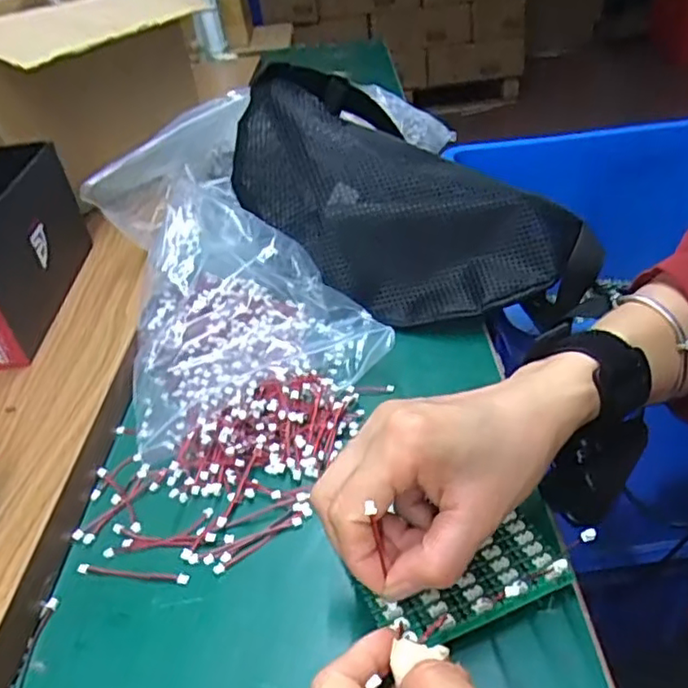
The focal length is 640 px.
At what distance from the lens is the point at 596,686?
0.24m

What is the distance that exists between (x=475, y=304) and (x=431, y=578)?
0.766 feet

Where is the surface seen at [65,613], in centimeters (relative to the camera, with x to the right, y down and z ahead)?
(-13.0, 12.7, 30.6)

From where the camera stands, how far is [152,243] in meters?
0.52

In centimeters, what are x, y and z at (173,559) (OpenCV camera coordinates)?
(-8.4, 10.8, 32.1)

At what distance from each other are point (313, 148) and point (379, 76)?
0.70 meters

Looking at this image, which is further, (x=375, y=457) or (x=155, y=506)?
(x=155, y=506)

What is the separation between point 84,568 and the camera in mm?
325

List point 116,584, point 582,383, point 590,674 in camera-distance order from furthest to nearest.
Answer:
point 116,584, point 582,383, point 590,674

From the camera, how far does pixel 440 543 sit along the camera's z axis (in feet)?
0.82

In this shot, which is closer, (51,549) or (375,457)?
(375,457)

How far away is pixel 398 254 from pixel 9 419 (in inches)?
10.56

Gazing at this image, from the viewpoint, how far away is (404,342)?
0.44 meters

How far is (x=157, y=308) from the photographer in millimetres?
497

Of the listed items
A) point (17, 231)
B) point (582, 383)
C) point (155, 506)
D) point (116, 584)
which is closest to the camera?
point (582, 383)

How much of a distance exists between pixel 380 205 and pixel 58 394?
0.24m

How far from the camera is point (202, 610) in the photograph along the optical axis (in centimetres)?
29.8

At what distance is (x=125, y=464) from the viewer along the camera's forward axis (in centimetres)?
38.4

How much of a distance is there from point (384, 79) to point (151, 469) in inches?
36.37

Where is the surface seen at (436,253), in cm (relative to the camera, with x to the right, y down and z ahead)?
(6.7, -6.4, 46.1)

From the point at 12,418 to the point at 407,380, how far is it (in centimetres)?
23.7

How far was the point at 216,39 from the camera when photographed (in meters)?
1.19
